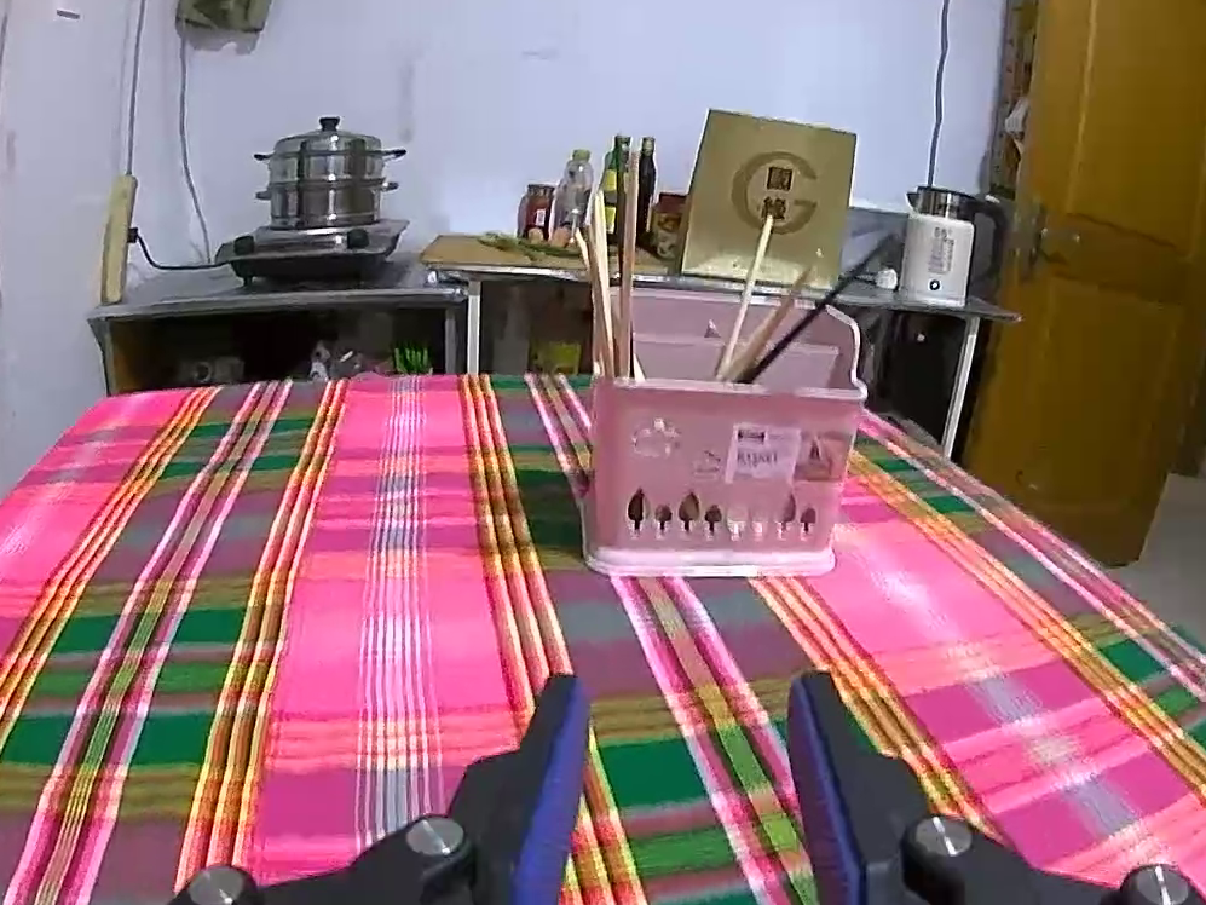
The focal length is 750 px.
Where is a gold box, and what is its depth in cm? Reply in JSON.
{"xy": [757, 165], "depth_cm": 122.5}
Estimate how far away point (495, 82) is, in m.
1.44
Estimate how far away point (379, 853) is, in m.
0.07
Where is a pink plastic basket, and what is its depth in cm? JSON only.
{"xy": [710, 482], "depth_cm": 39.9}
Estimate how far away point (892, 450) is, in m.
0.63
